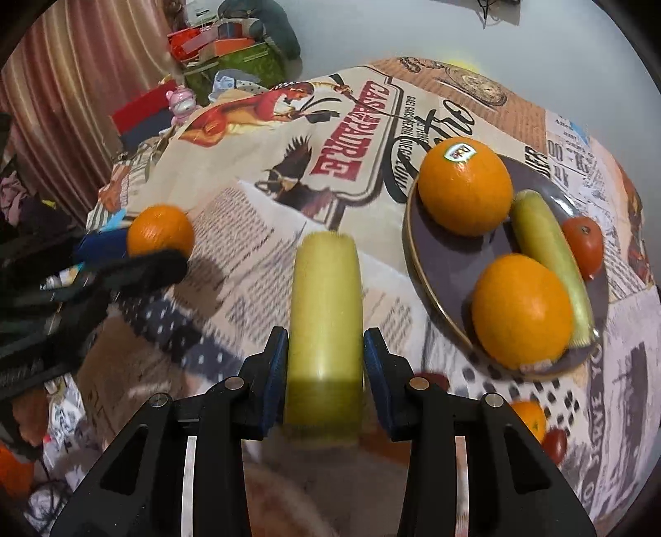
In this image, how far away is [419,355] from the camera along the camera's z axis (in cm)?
12.5

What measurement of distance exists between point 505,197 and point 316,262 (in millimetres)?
119

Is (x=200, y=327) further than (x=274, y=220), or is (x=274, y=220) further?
(x=274, y=220)

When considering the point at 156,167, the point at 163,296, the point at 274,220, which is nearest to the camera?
the point at 163,296

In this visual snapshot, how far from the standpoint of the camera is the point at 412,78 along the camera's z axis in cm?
31.0

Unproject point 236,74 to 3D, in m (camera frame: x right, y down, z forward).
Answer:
(-0.215, -0.495, 0.464)

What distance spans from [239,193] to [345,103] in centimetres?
19.5

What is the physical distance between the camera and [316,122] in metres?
0.230

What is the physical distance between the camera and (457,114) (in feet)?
0.904

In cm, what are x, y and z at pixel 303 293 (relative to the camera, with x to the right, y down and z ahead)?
(-0.9, 0.9, 11.9)

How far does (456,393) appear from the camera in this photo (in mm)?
111

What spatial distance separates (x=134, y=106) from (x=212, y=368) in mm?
947

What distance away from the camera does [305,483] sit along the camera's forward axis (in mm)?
92

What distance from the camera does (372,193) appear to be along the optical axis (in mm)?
178

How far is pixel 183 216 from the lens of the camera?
0.361ft

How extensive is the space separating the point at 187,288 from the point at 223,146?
16.0cm

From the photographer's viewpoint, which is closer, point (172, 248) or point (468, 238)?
point (172, 248)

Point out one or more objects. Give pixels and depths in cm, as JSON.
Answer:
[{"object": "pale yellow-green cylindrical fruit", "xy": [324, 314], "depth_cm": 10.9}, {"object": "printed cloth", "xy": [256, 174], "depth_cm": 20.7}, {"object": "dark plate", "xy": [450, 289], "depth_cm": 13.6}]
